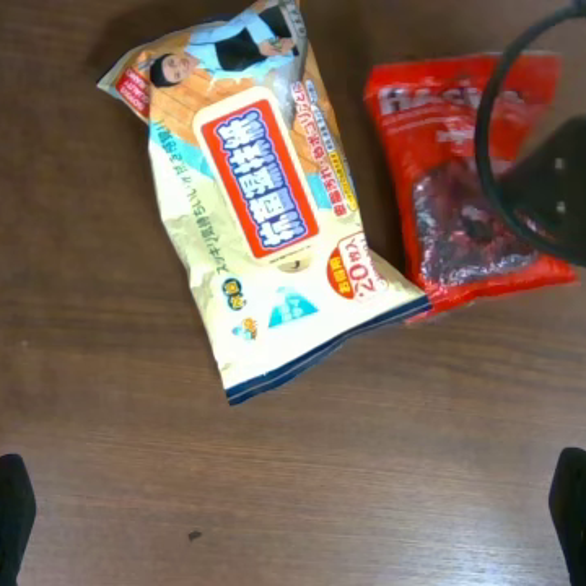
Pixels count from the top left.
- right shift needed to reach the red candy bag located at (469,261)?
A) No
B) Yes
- B
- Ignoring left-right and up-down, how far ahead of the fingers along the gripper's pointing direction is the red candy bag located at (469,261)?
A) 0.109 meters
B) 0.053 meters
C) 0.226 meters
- C
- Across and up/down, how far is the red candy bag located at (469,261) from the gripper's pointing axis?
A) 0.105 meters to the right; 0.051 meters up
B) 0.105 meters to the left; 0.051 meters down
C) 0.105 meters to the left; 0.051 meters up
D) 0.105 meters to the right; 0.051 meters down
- D
